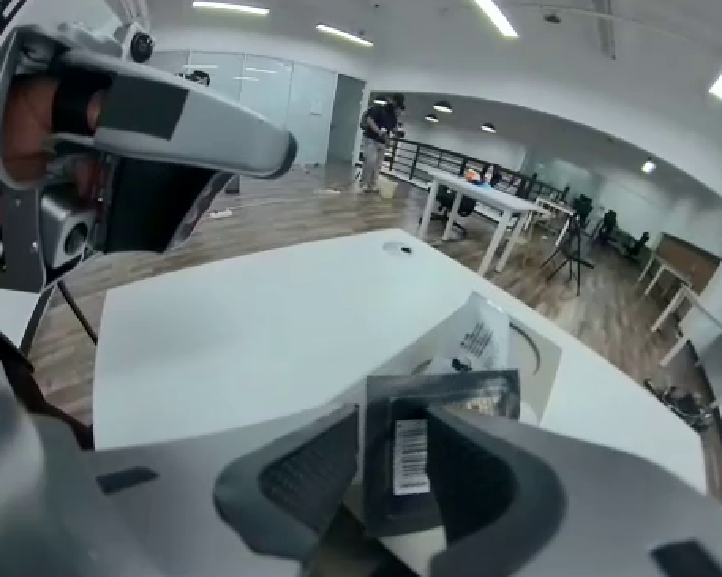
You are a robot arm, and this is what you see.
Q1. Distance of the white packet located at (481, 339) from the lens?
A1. The camera is 127mm from the white packet located at (481, 339).

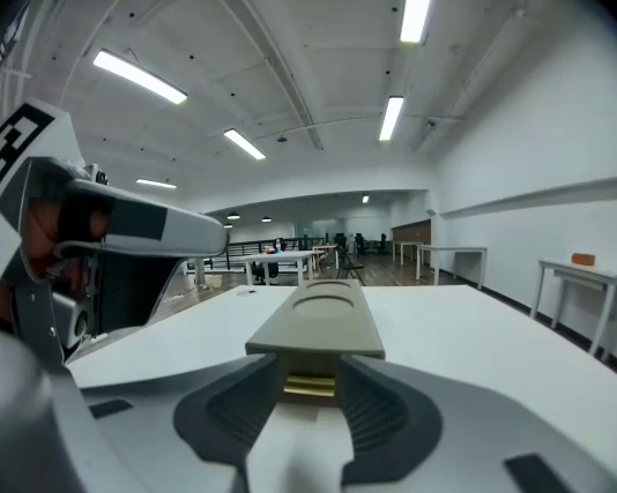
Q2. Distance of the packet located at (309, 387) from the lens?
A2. The camera is 114mm from the packet located at (309, 387).

